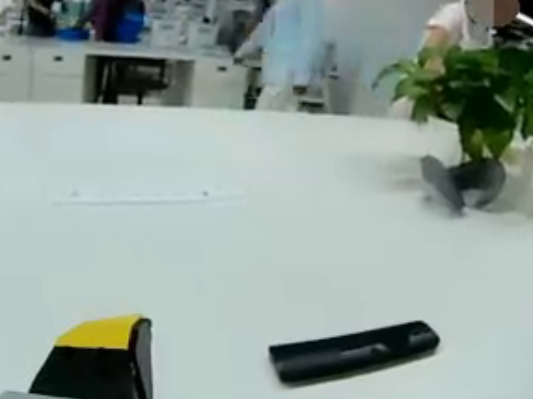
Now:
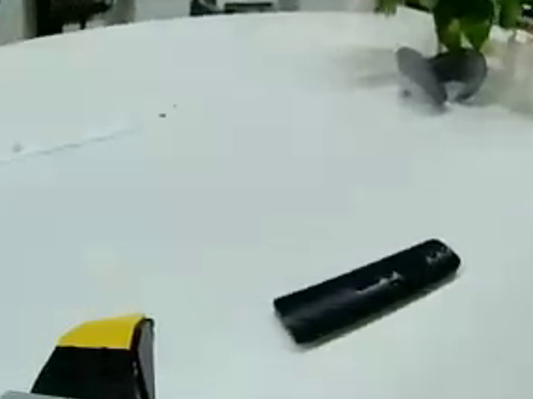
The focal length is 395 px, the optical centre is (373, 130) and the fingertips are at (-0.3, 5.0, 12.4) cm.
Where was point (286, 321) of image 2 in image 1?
[278, 367]
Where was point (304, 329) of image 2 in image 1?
[294, 376]
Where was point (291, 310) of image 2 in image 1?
[284, 358]
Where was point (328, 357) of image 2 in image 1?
out of view
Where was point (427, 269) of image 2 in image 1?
[409, 344]
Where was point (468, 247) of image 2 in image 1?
[454, 330]
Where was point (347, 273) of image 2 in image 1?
[338, 337]
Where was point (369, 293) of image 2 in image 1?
[355, 356]
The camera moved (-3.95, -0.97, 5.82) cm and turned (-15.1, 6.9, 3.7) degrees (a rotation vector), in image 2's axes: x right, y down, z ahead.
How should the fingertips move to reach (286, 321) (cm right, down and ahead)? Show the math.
Same point in image 1: (278, 367)
Lens distortion: too large to triangulate
Depth by eye ≈ 22.4 cm
Right of the camera ≈ -5.5 cm
Down from the camera ≈ 12.0 cm
Offset = (right, down, depth) − fingertips = (-5.5, 12.0, 22.4) − (-0.3, 5.0, 12.4) = (-5.2, 7.0, 10.0) cm
Would the fingertips close on that exact spot? no
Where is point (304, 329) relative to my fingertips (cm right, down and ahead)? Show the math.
Same point in image 1: (294, 376)
Lens distortion: too large to triangulate
Depth by eye ≈ 22.3 cm
Right of the camera ≈ -4.3 cm
Down from the camera ≈ 12.4 cm
Offset = (right, down, depth) − fingertips = (-4.3, 12.4, 22.3) − (-0.3, 5.0, 12.4) = (-4.0, 7.4, 9.9) cm
Would the fingertips close on that exact spot? no
